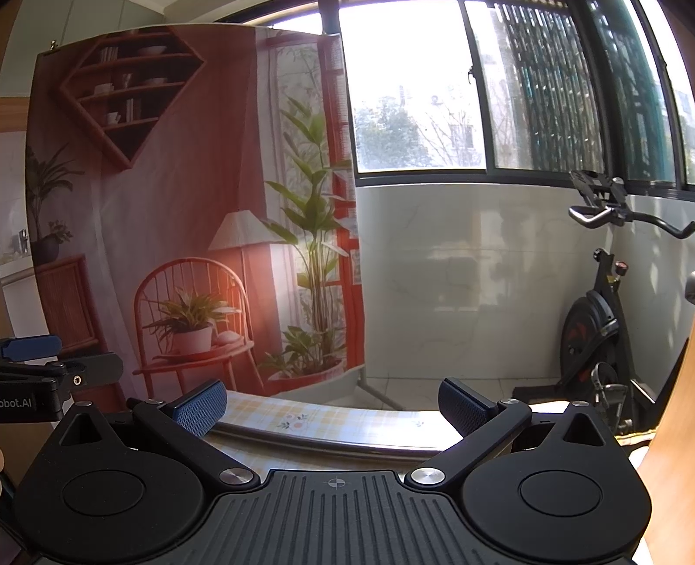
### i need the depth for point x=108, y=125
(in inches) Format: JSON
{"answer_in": 29.3}

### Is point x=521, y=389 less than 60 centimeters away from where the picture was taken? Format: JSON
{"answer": false}

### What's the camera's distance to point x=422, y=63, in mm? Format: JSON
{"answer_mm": 1364}

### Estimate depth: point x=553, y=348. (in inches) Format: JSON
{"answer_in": 55.7}

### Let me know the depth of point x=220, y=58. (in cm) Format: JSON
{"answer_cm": 88.9}

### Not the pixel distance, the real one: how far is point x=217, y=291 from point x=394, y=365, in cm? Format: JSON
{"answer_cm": 98.9}

